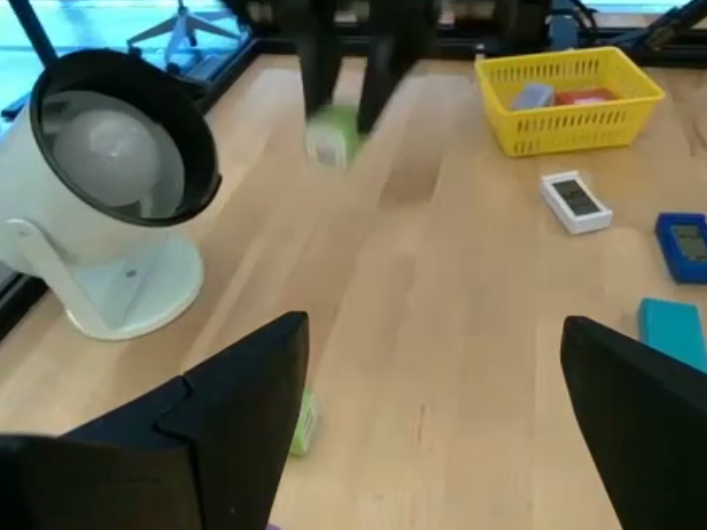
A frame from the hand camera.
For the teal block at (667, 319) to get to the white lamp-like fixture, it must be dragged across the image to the left.
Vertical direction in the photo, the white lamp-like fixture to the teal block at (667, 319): down.
